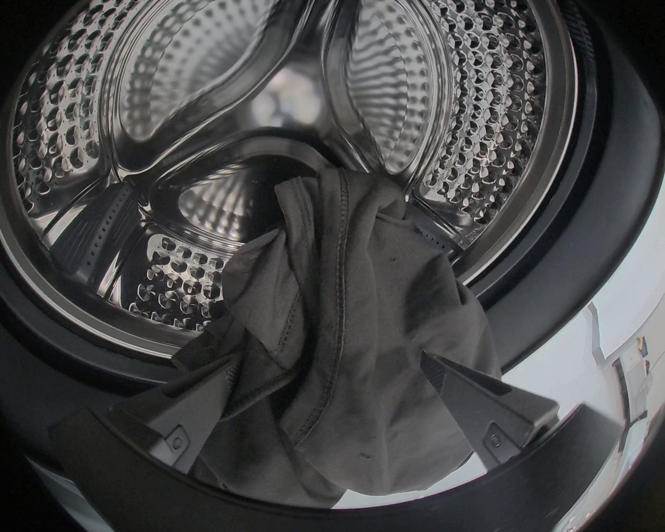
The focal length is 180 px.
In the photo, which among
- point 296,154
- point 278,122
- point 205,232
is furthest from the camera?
point 205,232

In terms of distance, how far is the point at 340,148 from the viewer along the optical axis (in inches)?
8.59

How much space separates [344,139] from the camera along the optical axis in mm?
209

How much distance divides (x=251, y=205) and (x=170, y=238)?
13.6 centimetres

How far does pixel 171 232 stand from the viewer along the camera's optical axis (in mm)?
217

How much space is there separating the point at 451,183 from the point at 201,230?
0.406 metres

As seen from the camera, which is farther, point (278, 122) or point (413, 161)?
point (413, 161)

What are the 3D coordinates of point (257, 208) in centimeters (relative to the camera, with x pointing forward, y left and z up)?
(26.1, 11.5, 8.9)

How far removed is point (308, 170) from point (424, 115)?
8.98 inches

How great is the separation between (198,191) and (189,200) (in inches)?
0.84

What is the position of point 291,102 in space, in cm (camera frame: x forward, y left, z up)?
(15.1, 4.4, 17.8)

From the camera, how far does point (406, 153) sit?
0.896 ft

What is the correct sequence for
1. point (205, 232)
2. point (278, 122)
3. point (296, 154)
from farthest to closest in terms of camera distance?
point (205, 232) → point (296, 154) → point (278, 122)

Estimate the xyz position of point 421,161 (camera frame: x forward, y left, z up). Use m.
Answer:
(0.279, -0.164, 0.191)

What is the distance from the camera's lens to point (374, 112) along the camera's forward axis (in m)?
0.200

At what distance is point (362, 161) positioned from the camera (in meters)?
0.246

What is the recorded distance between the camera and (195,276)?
0.216 meters

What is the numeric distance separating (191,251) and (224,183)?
0.377 feet

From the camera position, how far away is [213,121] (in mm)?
143

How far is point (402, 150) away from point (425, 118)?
2.81 inches

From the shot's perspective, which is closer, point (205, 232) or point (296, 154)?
point (296, 154)

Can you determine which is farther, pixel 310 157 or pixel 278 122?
pixel 310 157

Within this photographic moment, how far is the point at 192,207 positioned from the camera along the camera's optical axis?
22.0 cm
